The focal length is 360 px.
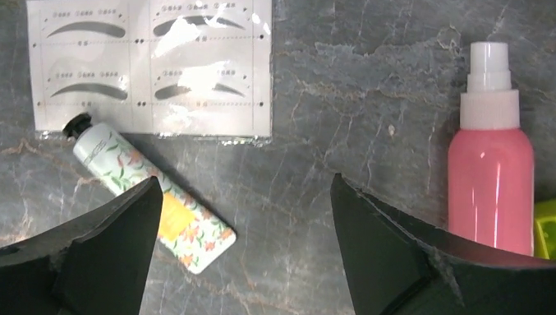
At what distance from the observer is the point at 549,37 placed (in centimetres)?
17.5

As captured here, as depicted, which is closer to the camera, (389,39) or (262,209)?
(389,39)

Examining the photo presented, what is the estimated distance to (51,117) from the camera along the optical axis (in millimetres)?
212

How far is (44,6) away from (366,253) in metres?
0.227

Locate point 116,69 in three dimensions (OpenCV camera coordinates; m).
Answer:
(-0.096, -0.052, 0.202)

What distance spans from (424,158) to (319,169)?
0.178 ft

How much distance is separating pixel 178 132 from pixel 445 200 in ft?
0.493

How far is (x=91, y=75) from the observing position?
205 millimetres

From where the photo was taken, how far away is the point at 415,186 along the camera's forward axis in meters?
0.194

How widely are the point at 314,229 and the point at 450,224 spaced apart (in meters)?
0.068

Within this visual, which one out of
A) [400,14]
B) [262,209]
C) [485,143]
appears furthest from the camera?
[262,209]

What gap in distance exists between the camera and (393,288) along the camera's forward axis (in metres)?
0.090

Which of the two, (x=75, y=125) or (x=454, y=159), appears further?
(x=75, y=125)

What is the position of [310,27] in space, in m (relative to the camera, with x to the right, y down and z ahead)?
(0.017, -0.068, 0.186)

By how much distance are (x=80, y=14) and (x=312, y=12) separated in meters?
0.137

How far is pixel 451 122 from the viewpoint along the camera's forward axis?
0.611ft

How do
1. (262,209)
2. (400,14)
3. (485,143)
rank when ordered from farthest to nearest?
(262,209)
(400,14)
(485,143)

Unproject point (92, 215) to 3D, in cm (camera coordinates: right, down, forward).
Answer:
(-5.3, 1.7, 9.7)

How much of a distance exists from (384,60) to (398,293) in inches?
5.13

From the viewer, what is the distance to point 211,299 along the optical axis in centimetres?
21.9

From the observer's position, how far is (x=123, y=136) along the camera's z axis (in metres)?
0.208

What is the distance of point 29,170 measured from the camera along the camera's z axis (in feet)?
0.724

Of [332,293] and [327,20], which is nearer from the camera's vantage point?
[327,20]
